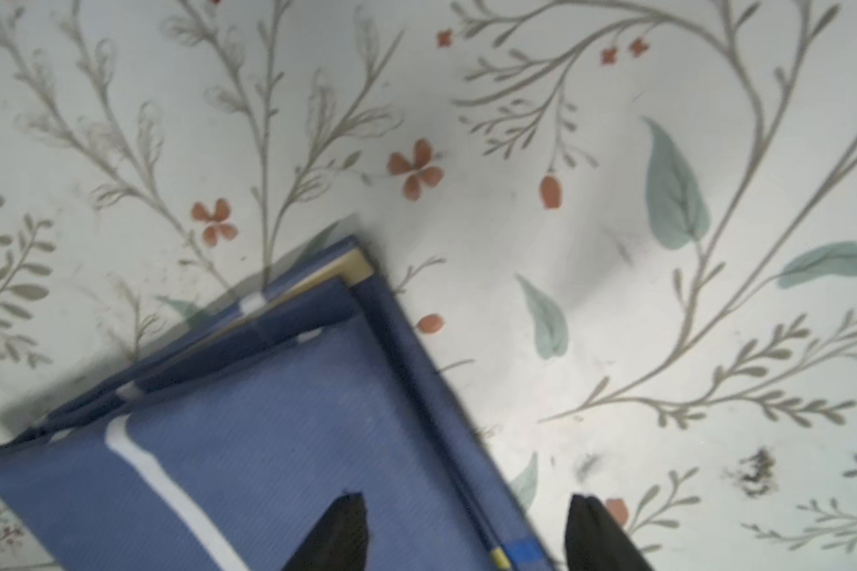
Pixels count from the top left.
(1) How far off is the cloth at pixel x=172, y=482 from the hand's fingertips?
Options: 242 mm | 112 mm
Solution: 112 mm
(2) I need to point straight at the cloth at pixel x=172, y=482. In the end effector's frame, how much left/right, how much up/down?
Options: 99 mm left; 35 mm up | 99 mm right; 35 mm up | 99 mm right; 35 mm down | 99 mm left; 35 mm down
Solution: 99 mm left; 35 mm down
